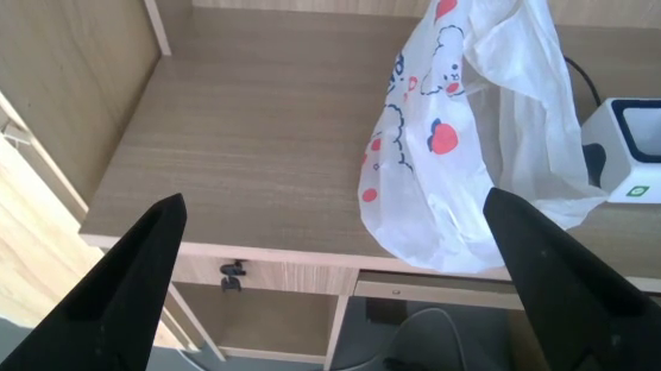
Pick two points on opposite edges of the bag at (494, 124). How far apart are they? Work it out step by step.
Real size ≈ 24.6 cm
Edge pixels: (363, 163), (572, 102)
Size in the image = sqrt((572 - 363)^2 + (163 - 102)^2) = 218 px
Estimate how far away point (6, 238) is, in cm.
57.5
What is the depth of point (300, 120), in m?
0.541
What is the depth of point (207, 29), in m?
0.665
